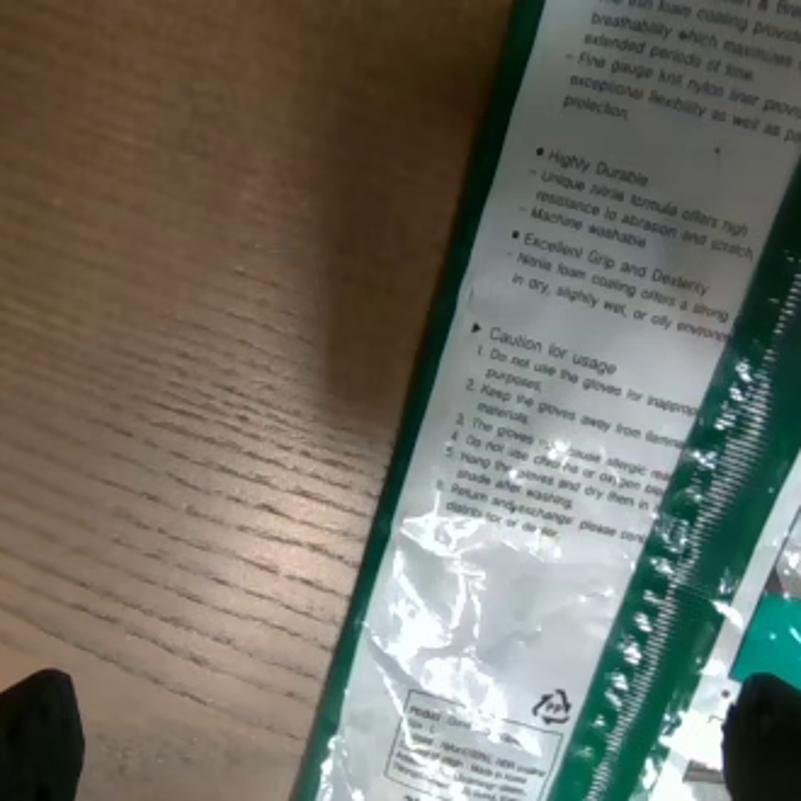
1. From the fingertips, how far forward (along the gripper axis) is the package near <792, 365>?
Close to 6.4 centimeters.
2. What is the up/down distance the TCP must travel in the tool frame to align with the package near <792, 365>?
Roughly 2.1 centimeters up.
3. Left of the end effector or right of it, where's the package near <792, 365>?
Confirmed: right.
